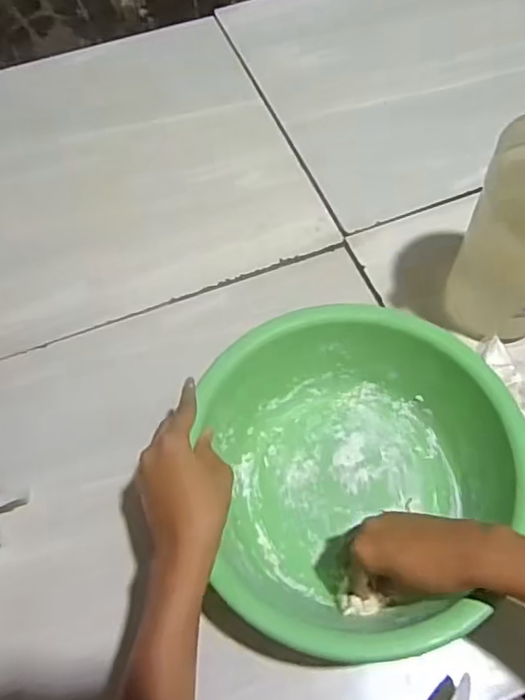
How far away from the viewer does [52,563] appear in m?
0.546

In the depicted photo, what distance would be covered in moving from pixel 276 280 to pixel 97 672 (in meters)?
0.436

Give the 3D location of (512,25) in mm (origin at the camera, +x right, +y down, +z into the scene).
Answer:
(350, -453, 805)

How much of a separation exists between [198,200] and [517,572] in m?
0.570

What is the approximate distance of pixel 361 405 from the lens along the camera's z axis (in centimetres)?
62.0

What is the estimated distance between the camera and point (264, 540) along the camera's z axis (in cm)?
55.6

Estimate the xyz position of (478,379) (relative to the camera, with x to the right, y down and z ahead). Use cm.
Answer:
(19.6, 2.6, 52.5)

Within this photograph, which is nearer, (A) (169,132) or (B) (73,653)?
(B) (73,653)

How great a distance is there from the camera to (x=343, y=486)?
57.9 centimetres

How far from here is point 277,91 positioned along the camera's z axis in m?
0.856

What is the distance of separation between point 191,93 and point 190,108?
0.101ft

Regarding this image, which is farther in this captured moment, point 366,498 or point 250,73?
point 250,73

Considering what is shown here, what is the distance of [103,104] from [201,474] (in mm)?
595

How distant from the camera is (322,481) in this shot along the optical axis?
22.79 inches

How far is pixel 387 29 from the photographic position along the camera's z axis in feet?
2.921

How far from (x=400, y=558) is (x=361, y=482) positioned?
15.0cm

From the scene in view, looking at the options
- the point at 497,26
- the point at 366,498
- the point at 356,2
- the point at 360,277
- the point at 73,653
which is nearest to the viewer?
the point at 73,653

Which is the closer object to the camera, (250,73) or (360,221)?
(360,221)

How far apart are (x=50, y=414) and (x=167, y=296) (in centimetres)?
19.7

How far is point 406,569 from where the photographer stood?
42.7 cm

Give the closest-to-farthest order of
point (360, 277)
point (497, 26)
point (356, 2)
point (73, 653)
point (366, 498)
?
point (73, 653) < point (366, 498) < point (360, 277) < point (497, 26) < point (356, 2)

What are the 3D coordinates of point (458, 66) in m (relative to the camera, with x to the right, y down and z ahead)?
(0.267, -0.383, 0.784)

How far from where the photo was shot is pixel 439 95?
773mm
